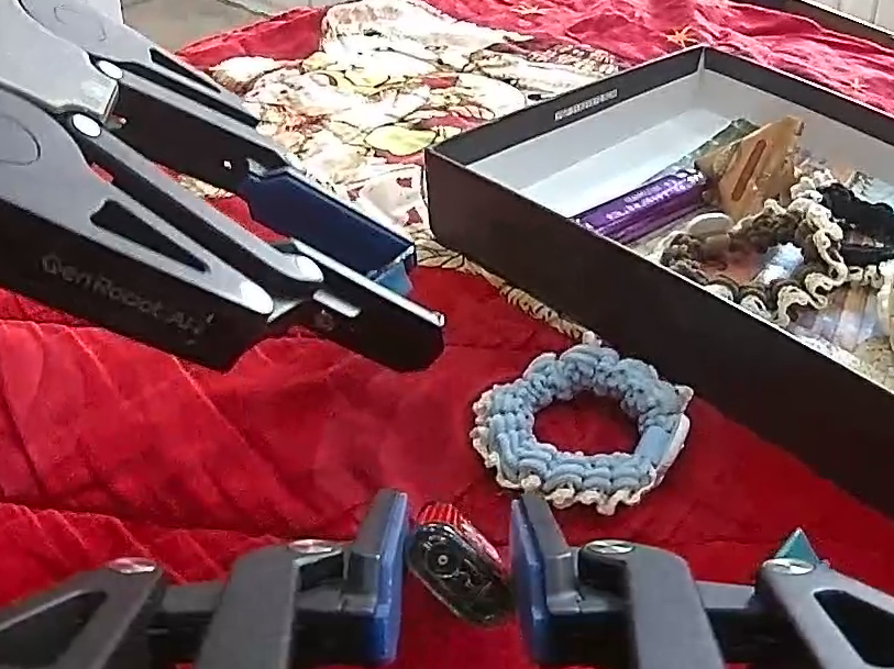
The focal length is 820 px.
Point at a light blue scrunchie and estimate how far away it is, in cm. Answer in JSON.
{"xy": [610, 480], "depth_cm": 23.4}
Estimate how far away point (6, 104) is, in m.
0.15
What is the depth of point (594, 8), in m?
0.60
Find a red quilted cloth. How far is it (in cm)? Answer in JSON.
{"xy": [18, 445], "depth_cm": 25.0}
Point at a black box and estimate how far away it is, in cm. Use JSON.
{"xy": [732, 370], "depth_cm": 25.6}
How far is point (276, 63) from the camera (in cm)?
51.4
